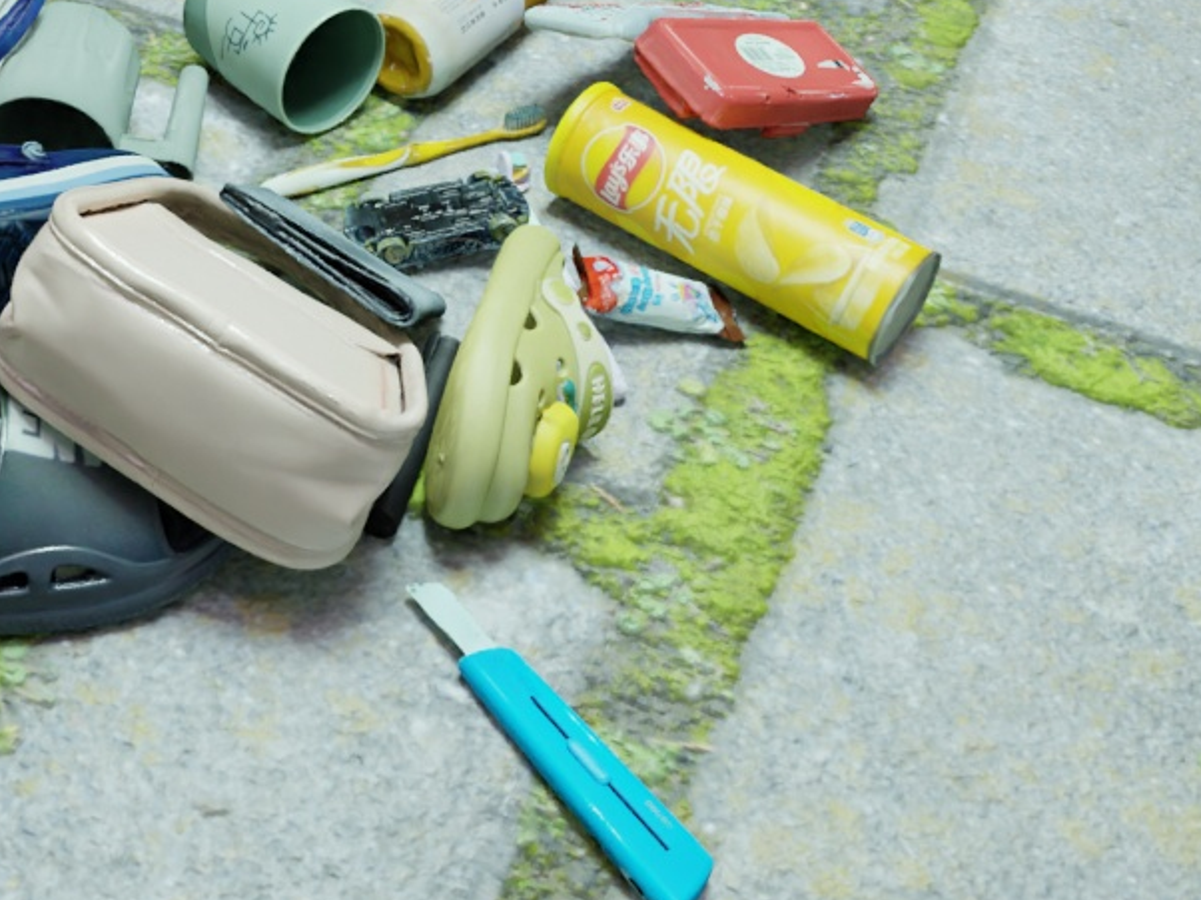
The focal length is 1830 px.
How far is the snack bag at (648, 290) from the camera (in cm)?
98.0
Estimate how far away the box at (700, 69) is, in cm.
110.6
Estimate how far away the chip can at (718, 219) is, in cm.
101.0
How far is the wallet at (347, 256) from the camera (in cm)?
94.4
